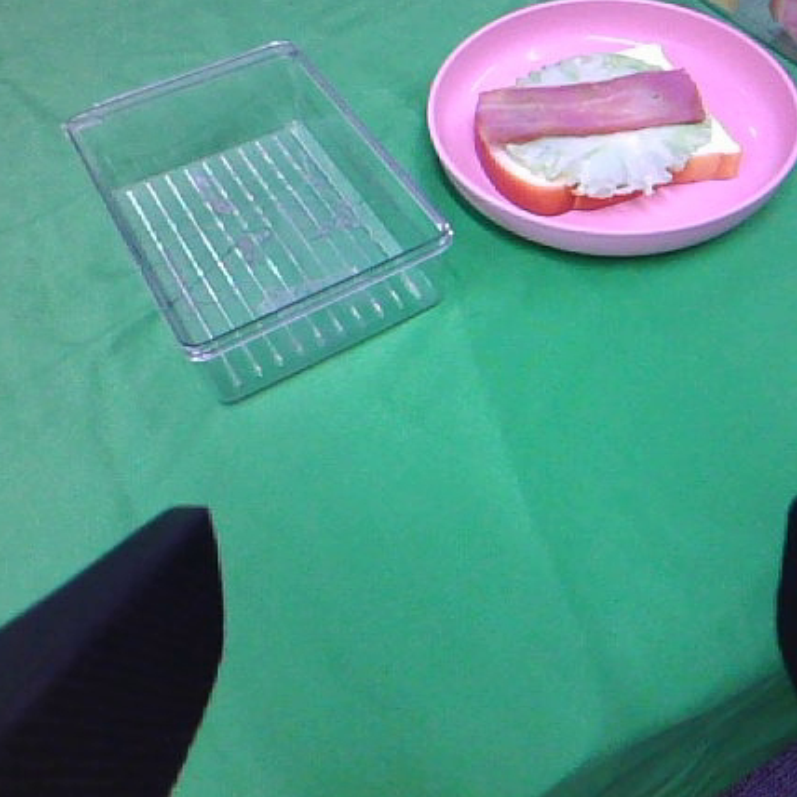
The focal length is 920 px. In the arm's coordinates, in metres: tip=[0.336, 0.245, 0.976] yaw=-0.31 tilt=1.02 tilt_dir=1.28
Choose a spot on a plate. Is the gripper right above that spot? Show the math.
Plate: pixel (753, 162)
Spot straight below the gripper: below the picture
Offset right in the picture ≈ 0.146 m
Offset up in the picture ≈ 0.342 m
Picture right, in the arm's axes = (cos(yaw), sin(yaw)) = (cos(-0.31), sin(-0.31)) = (0.952, -0.305)
Picture up, in the arm's axes = (-sin(yaw), cos(yaw)) = (0.305, 0.952)
Move = offset right × picture right + offset up × picture up = 0.146 × (0.952, -0.305) + 0.342 × (0.305, 0.952) = (0.243, 0.281) m
New position = tip + move = (0.336, 0.245) + (0.243, 0.281) = (0.579, 0.526) m
Distance to move = √(0.243² + 0.281²) = 0.371 m
Lined up (within 0.02 m)? 0.371 ≥ 0.02, so no
